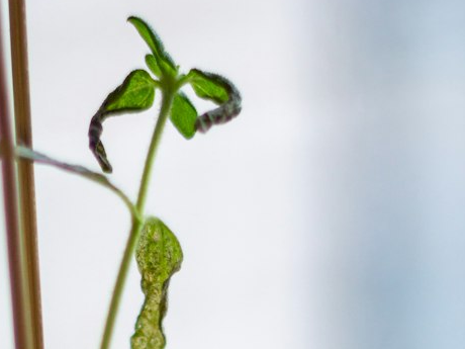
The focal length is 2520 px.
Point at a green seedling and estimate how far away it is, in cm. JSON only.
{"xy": [146, 346], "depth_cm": 36.5}
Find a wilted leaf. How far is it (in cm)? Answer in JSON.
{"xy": [22, 155], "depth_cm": 35.0}
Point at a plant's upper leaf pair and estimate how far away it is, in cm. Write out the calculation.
Position in the image: (179, 101)
Edges: (95, 113), (233, 85)
Apparent size = √((233 − 95)² + (113 − 85)²) = 141 px
Actual size ≈ 2.0 cm
Distance = focal length × actual size / apparent size = 2520 × 2.0 / 141 = 35.7 cm
